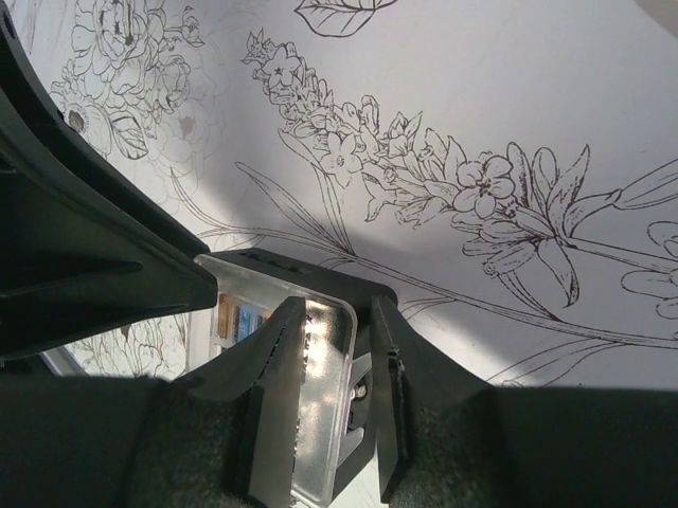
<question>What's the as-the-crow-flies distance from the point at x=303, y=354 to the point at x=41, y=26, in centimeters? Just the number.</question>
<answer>34.1</answer>
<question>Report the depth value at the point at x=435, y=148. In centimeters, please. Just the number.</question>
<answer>15.4</answer>
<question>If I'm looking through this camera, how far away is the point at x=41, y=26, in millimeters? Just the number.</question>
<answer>312</answer>
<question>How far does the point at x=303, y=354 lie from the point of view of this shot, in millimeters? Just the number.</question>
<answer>147</answer>
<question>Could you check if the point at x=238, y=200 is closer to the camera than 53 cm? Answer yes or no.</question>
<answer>yes</answer>
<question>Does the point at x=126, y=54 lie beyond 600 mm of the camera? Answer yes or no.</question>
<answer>no</answer>
